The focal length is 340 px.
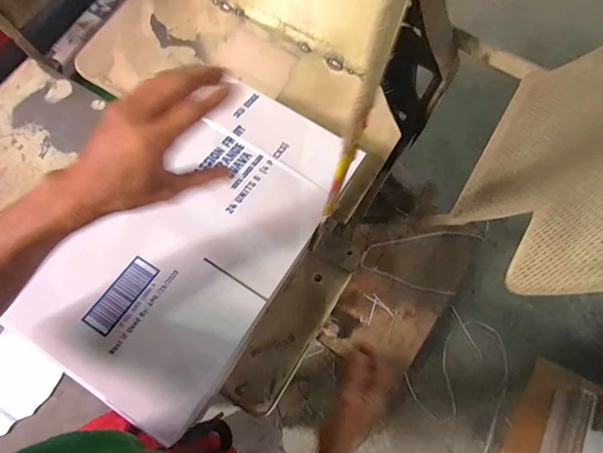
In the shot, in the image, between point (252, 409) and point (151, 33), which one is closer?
point (252, 409)

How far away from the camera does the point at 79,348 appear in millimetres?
414

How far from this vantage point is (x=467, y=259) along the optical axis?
4.661 ft

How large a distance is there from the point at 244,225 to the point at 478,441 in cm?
135.1

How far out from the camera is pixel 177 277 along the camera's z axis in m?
0.474

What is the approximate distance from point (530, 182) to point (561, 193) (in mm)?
81

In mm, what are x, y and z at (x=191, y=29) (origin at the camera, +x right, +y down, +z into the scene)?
(-276, -487, 856)

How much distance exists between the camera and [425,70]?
0.903 m

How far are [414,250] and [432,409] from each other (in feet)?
2.047

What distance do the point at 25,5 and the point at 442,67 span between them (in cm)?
104.5

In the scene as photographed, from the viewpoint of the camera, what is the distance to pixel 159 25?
2.803 feet

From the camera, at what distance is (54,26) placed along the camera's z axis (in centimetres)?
161.5

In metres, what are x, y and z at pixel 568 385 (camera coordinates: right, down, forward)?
(0.899, 0.539, 1.168)

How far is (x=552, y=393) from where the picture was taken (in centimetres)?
121.5

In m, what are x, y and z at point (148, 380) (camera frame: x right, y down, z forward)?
(-0.199, 0.200, 0.419)

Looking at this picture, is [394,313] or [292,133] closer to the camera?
[292,133]

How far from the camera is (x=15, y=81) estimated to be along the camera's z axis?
779 millimetres

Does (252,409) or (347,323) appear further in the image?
(347,323)

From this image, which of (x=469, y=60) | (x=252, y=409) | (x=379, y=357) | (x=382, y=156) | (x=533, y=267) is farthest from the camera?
(x=469, y=60)

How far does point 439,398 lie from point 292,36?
1.337m

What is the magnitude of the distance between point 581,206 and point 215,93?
0.483 m

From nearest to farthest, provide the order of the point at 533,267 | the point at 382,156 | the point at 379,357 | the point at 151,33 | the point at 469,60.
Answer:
the point at 533,267
the point at 382,156
the point at 151,33
the point at 379,357
the point at 469,60

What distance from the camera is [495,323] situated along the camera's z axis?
1460mm
